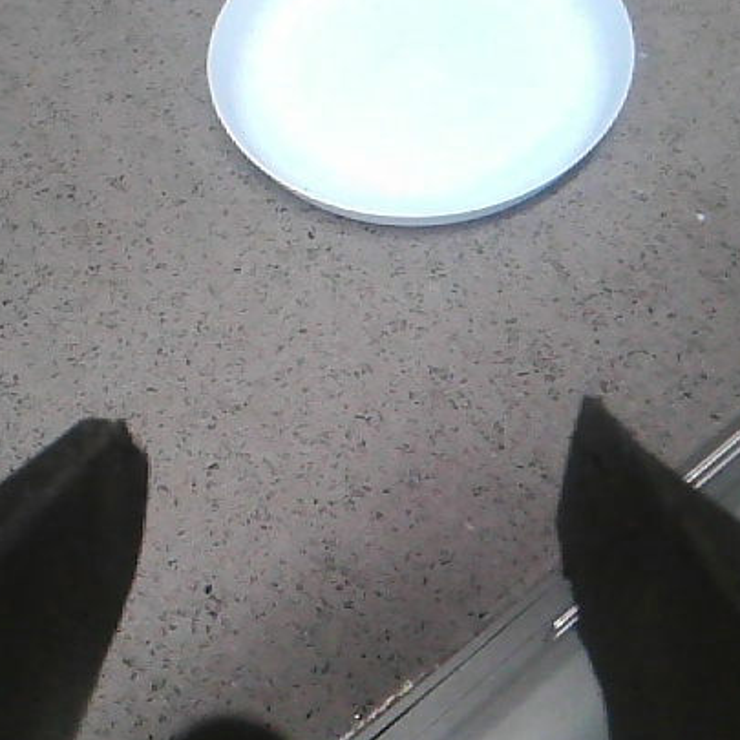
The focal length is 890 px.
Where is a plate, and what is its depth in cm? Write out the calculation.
Location: (417, 64)
Edges: (209, 63), (633, 63)
Size in the image = 633 − 209 = 424 px
True size ≈ 18.2 cm
Distance = focal length × true size / size in the image = 890 × 18.2 / 424 = 38.2 cm
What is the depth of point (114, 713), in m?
0.28
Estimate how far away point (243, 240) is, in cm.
36.7
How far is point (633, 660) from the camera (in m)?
0.10
